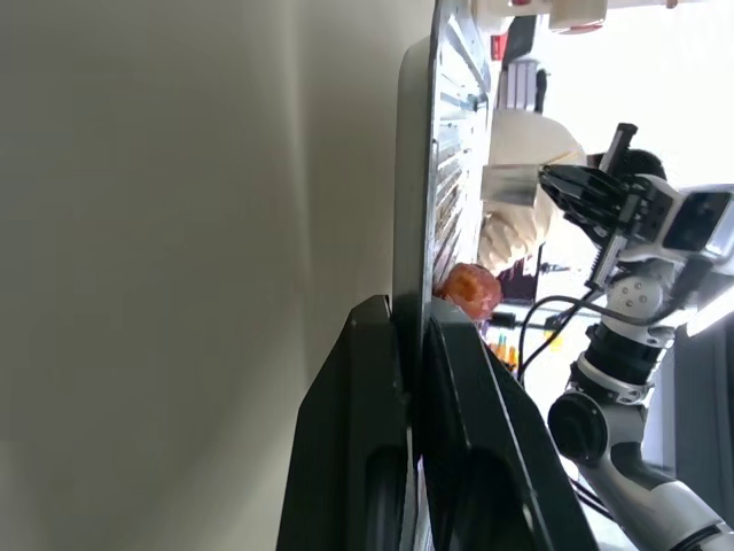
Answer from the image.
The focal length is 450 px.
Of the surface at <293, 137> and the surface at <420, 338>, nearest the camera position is the surface at <420, 338>.
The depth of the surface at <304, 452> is 63 mm.
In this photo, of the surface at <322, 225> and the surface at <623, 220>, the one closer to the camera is the surface at <322, 225>.
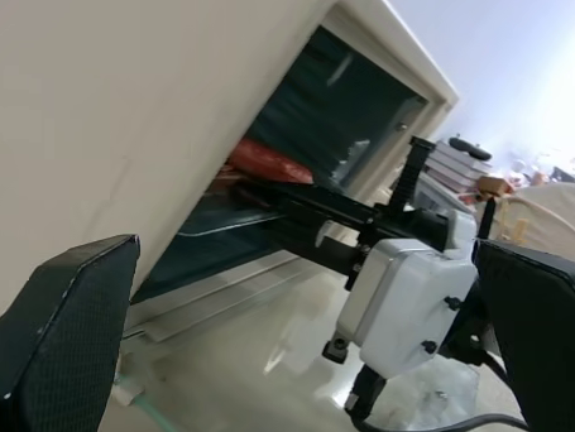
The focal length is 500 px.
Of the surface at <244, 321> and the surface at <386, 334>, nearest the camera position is the surface at <386, 334>.
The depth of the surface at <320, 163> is 424 mm.
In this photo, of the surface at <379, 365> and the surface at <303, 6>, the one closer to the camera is the surface at <303, 6>.
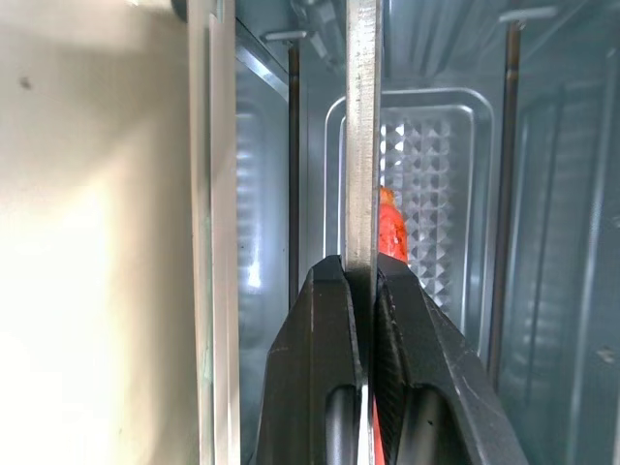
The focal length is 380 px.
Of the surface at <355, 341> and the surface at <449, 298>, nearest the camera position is the surface at <355, 341>.
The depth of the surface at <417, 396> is 58 mm.
